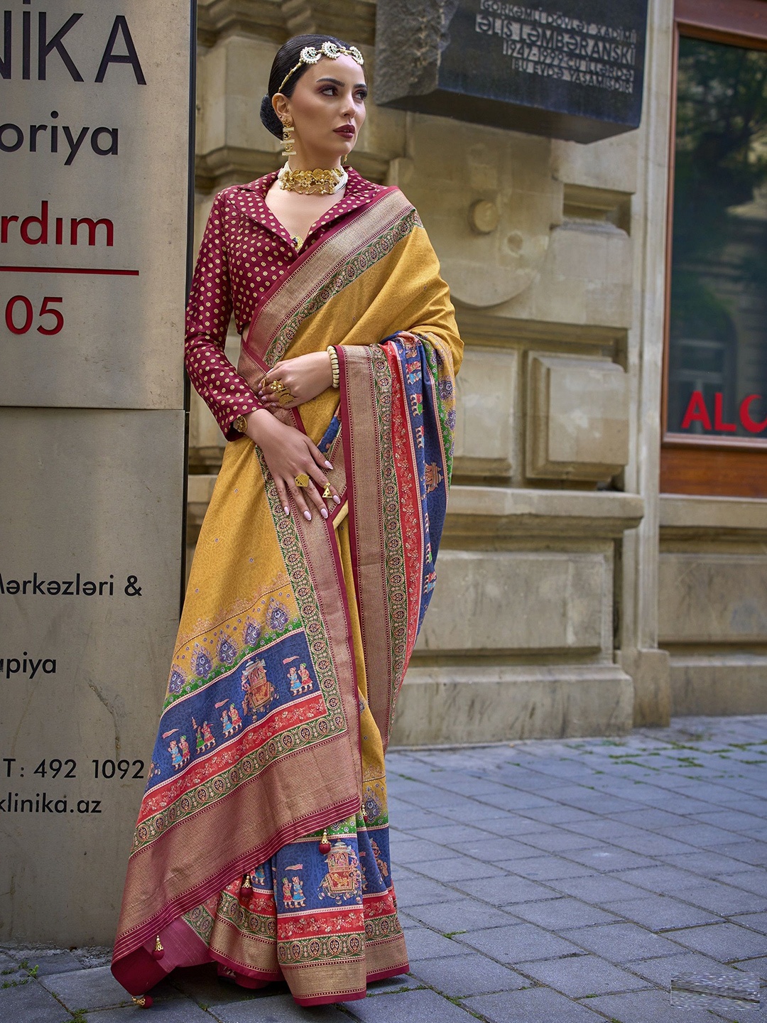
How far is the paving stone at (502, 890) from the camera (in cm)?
371.1
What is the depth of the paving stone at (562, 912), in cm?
348.6
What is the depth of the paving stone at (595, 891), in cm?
375.2
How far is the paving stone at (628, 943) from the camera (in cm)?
326.2
